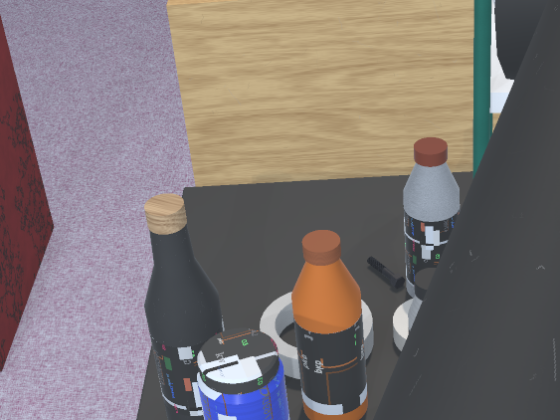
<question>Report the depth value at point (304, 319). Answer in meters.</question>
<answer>Point (304, 319) is at a depth of 0.878 meters.</answer>
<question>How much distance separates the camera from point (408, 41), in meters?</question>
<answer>The camera is separated from point (408, 41) by 1.293 meters.</answer>
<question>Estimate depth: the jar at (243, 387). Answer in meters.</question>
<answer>The jar at (243, 387) is at a depth of 0.785 meters.</answer>
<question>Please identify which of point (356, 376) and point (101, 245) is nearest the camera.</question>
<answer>Comparing how far point (356, 376) and point (101, 245) are from the camera, the nearer is point (356, 376).</answer>
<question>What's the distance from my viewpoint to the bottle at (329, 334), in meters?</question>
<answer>In camera coordinates, the bottle at (329, 334) has a depth of 0.878 meters.</answer>
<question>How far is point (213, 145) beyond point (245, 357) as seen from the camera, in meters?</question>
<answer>Point (213, 145) is farther from the camera than point (245, 357) by 0.584 meters.</answer>
